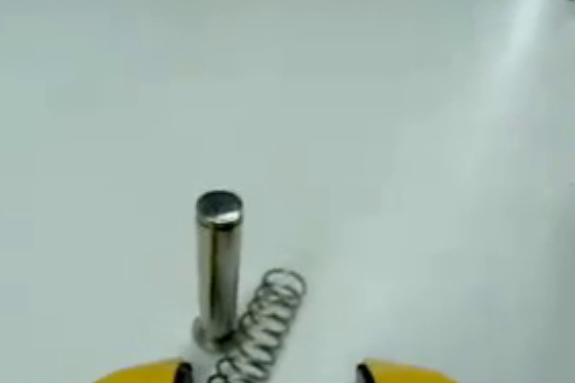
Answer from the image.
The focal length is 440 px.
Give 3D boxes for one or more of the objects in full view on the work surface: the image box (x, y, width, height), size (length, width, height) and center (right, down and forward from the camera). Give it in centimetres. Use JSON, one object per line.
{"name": "silver metal pin", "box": [192, 190, 52, 160], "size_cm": [1.3, 0.9, 5.8], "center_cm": [-2.0, 2.7, 11.9]}

